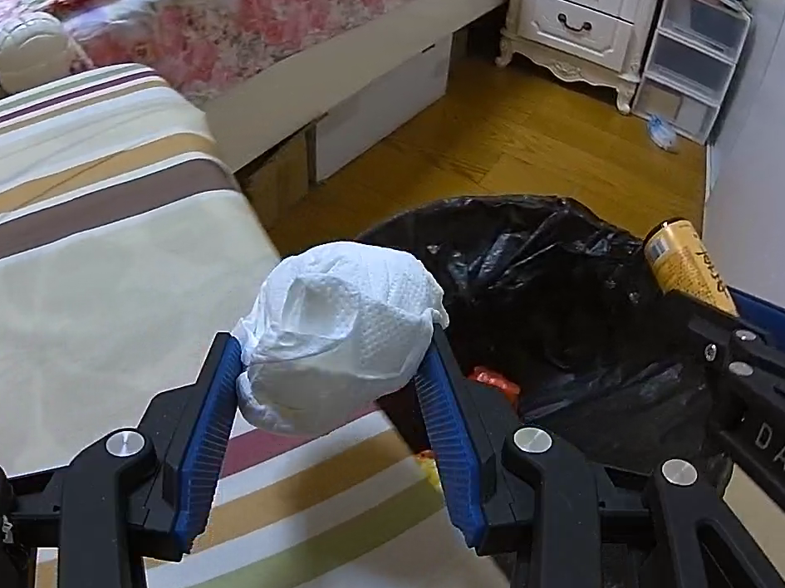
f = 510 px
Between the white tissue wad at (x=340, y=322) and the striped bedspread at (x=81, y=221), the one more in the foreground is the white tissue wad.
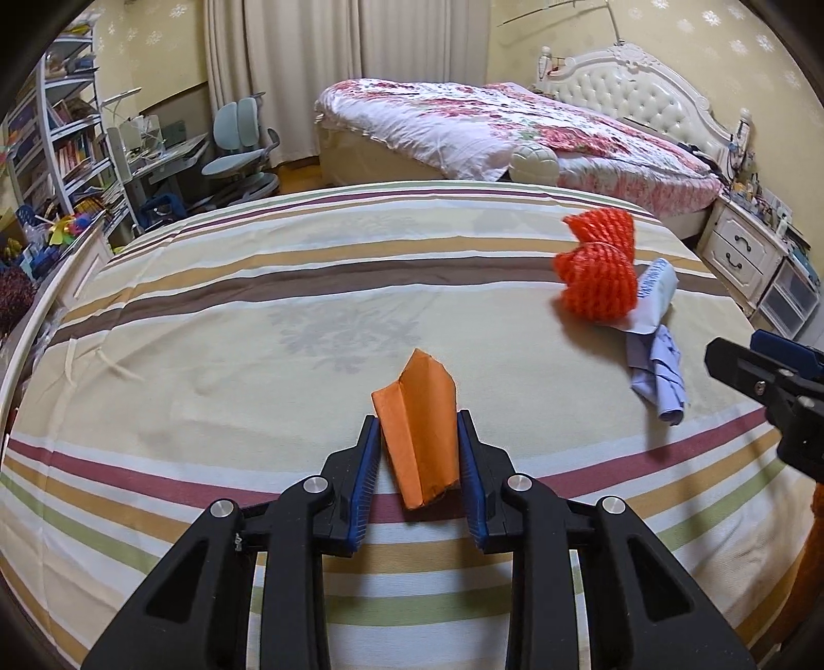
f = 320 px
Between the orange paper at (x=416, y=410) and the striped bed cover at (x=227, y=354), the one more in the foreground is the orange paper.
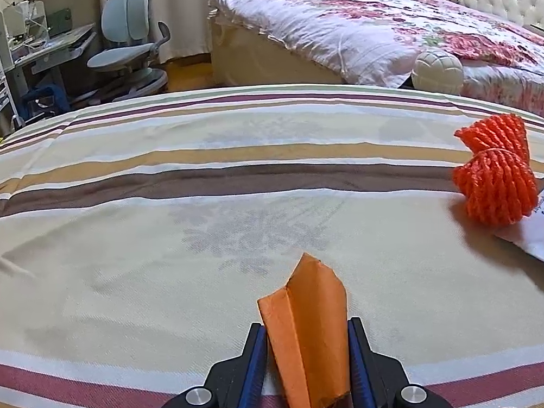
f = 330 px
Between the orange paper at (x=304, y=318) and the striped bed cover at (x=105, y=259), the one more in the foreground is the orange paper.
